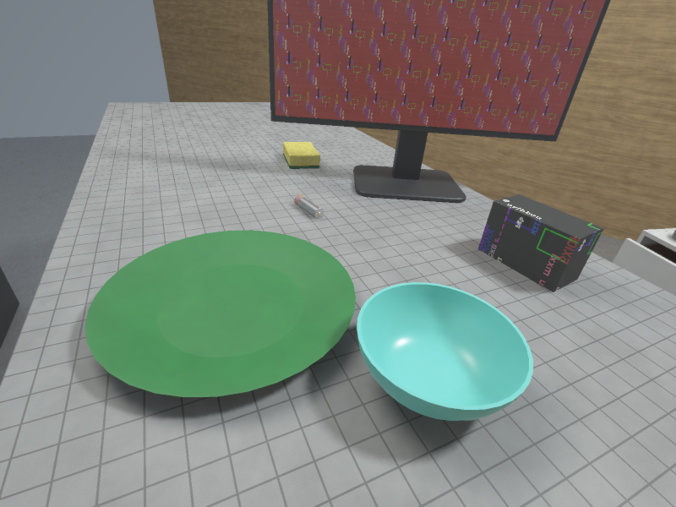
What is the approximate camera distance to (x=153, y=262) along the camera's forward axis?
1.383ft

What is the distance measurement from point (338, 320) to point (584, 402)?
0.763ft

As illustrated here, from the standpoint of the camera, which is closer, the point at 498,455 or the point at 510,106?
the point at 498,455

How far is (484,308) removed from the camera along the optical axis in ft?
1.123

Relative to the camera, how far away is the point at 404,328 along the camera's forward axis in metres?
0.362

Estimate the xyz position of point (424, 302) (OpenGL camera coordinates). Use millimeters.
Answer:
(90, -51, -367)

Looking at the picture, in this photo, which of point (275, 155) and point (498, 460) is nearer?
point (498, 460)

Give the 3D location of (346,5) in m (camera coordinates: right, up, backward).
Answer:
(0.015, 0.411, -0.587)

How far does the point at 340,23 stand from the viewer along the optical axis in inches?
23.62

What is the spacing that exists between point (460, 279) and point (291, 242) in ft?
0.758

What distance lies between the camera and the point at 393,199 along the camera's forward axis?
2.233ft

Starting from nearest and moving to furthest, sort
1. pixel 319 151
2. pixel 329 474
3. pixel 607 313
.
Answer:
pixel 329 474 < pixel 607 313 < pixel 319 151

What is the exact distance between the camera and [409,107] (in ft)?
2.200

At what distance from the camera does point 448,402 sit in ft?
0.988

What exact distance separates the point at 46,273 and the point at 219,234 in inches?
7.89

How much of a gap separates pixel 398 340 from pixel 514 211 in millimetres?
256

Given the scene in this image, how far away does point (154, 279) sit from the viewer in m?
0.406
